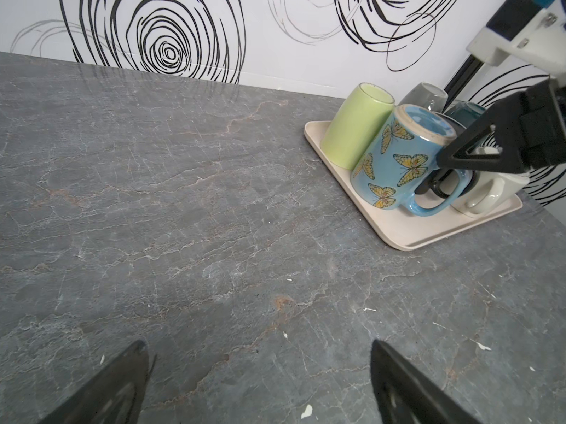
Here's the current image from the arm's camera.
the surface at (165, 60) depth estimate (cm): 45.8
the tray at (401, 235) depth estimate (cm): 35.4
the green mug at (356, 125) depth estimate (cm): 36.9
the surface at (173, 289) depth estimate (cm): 21.1
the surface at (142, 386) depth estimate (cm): 8.5
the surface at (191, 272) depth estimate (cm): 22.6
